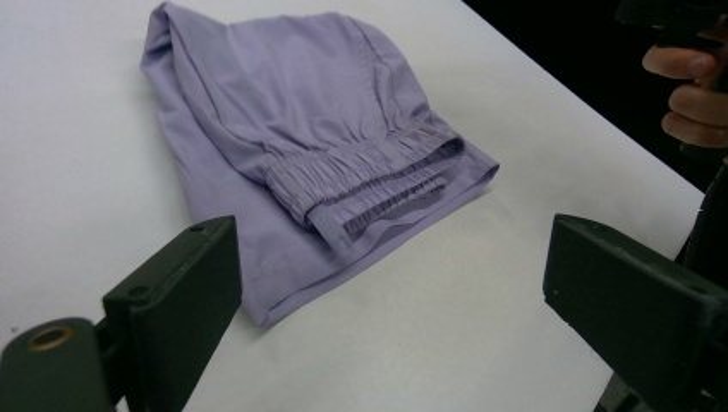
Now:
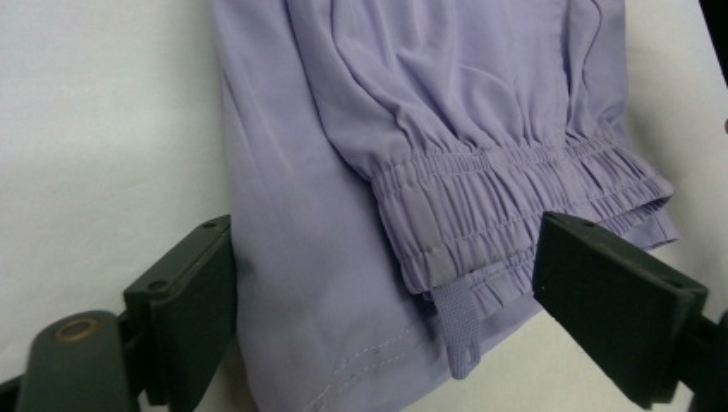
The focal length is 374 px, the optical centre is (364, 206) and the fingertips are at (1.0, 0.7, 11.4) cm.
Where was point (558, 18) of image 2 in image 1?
[369, 78]
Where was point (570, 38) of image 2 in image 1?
[377, 86]
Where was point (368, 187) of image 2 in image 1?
[265, 187]
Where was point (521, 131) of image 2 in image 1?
[350, 137]
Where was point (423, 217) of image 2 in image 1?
[289, 183]
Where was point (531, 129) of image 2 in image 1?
[360, 134]
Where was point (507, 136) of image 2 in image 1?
[341, 141]
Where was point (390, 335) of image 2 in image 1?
[292, 245]
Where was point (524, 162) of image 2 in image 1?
[354, 149]
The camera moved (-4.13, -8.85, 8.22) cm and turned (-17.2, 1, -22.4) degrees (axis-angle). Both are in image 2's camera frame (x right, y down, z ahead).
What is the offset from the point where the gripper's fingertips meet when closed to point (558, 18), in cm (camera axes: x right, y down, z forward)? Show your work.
Match in image 1: (369, 78)
Lens distortion: small
Corrected for the turn = (369, 78) rotated by (17.2, -1, 22.4) degrees = (443, -50)
Parallax in x = 443 - 558 = -115 px
Pixels from centre = 443 - 364 = 79 px
Depth = (focal length · move right - pixels from centre · move ahead) / parallax = (374 · (-4.13) - 79 · 8.22) / (-115) = (-1544.62 - 649.38) / (-115) = -2194 / (-115) = 19.1 cm
Right of the camera ≈ 10.1 cm
Down from the camera ≈ -9.8 cm
Offset = (right, down, depth) - fingertips = (10.1, -9.8, 19.1) - (1.0, 0.7, 11.4) = (9.1, -10.5, 7.7) cm
Between the fingers? no
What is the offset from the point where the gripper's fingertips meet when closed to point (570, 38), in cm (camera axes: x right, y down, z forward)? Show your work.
Match in image 1: (377, 86)
Lens distortion: small
Corrected for the turn = (377, 86) rotated by (17.2, -1, 22.4) degrees = (448, -36)
Parallax in x = 448 - 570 = -122 px
Pixels from centre = 448 - 364 = 84 px
Depth = (focal length · move right - pixels from centre · move ahead) / parallax = (374 · (-4.13) - 84 · 8.22) / (-122) = (-1544.62 - 690.48) / (-122) = -2235.1 / (-122) = 18.3 cm
Right of the camera = (x - centre x) · depth / focal length = (570 - 364) · 18.3 / 374 = 10.1 cm
Down from the camera = (y - centre y) · depth / focal length = (38 - 206) · 18.3 / 374 = -8.2 cm
Offset = (right, down, depth) - fingertips = (10.1, -8.2, 18.3) - (1.0, 0.7, 11.4) = (9.1, -8.9, 6.9) cm
Between the fingers? no
